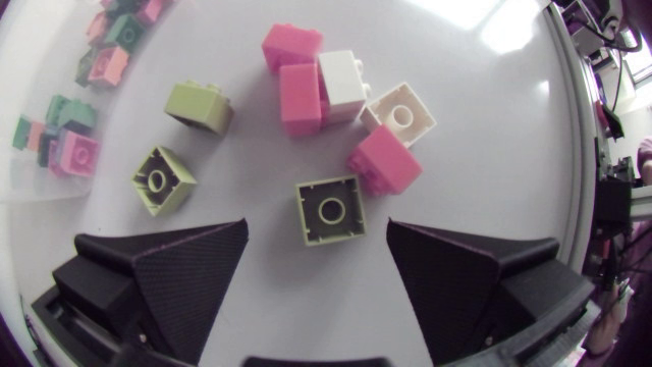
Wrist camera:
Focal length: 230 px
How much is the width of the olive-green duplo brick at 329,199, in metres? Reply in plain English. A gripper closing on the olive-green duplo brick at 329,199 needs an opening of about 0.032 metres.
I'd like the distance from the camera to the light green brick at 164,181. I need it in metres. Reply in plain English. The light green brick at 164,181 lies at roughly 0.114 metres from the camera.
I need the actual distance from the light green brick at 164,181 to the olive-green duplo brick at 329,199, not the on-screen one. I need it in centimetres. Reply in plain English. As the crow flies, the light green brick at 164,181 to the olive-green duplo brick at 329,199 is 9.6 centimetres.
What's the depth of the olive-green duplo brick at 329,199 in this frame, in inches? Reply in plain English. Along the camera's viewing axis, the olive-green duplo brick at 329,199 is 4.5 inches out.
